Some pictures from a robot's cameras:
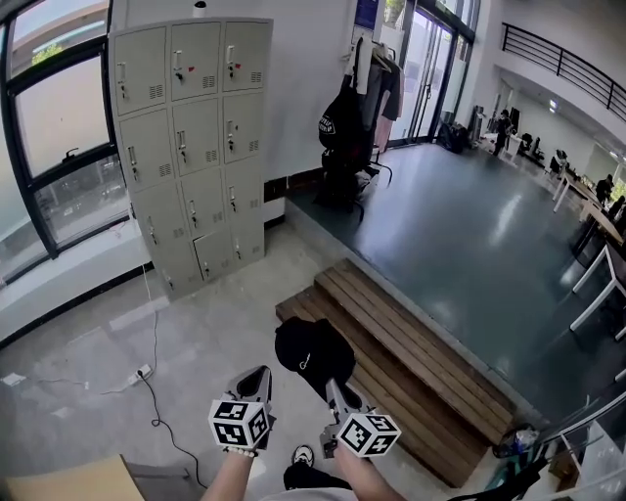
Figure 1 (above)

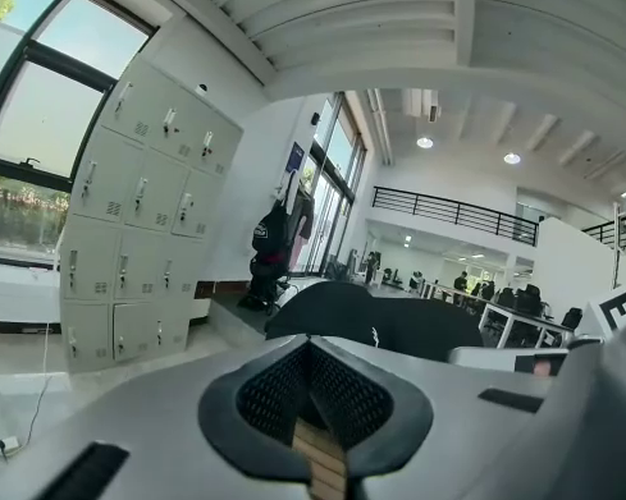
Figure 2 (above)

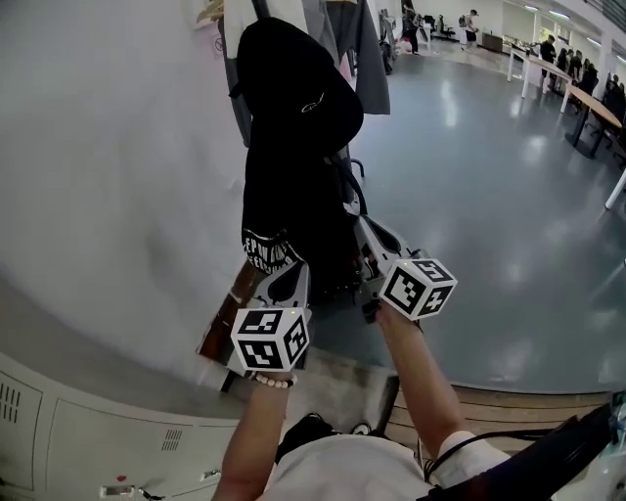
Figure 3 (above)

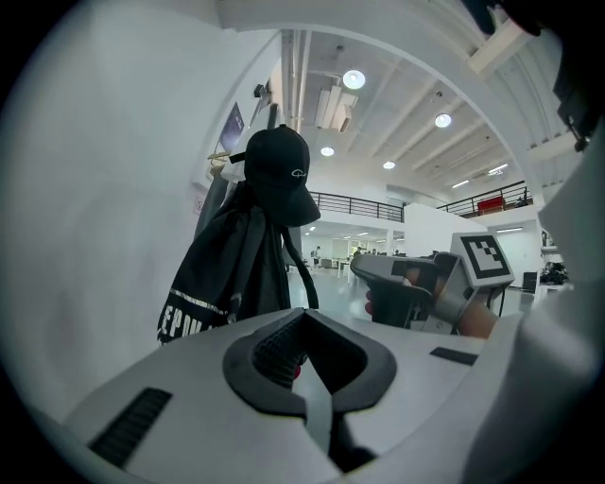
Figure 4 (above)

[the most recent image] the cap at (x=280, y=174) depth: 1 ft
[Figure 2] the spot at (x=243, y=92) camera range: 5 ft
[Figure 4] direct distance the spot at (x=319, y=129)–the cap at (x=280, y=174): 20 ft
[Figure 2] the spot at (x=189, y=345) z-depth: 5 ft
